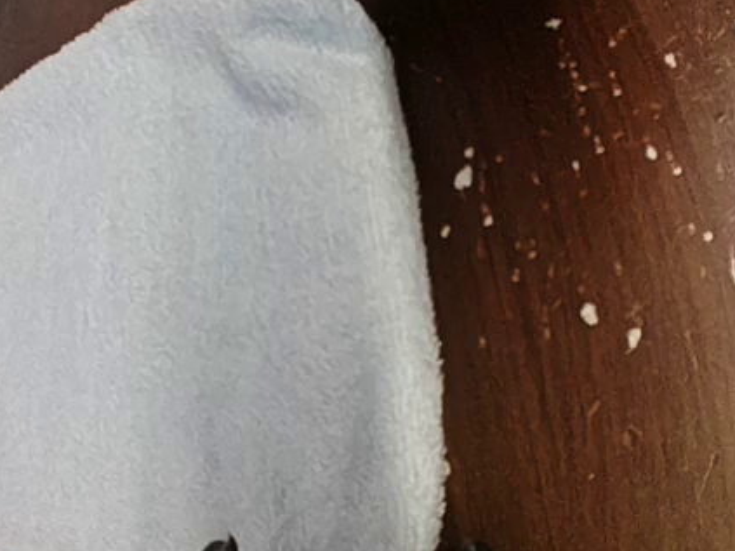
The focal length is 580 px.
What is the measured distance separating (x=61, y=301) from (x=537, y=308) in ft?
0.439

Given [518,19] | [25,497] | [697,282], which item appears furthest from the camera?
[25,497]

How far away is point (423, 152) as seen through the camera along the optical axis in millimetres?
132

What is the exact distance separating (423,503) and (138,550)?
3.14 inches

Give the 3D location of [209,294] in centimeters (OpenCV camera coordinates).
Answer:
(-3.8, 0.5, 13.7)

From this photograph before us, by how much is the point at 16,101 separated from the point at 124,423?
0.136 m

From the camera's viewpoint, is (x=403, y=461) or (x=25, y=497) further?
(x=25, y=497)

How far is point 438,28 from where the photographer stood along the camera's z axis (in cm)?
13.8

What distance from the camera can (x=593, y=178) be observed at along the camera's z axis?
0.114 meters

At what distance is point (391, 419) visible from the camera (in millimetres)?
113

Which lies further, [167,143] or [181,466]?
[167,143]

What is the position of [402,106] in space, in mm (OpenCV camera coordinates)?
(9, -41, 137)

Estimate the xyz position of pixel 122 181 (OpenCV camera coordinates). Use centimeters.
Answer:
(-7.1, -2.7, 15.8)

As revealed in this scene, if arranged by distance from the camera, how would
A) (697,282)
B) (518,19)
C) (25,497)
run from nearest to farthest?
(697,282), (518,19), (25,497)

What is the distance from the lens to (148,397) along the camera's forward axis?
0.139 metres

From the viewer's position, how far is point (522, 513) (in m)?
0.104

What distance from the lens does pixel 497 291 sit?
11.7cm

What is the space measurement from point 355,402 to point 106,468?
0.249ft

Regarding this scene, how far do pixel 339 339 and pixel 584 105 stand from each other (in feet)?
0.240

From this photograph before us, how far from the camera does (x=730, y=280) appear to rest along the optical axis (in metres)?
0.098

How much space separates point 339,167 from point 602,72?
63 mm

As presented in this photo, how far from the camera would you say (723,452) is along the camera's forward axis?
91mm

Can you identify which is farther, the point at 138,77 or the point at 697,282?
the point at 138,77
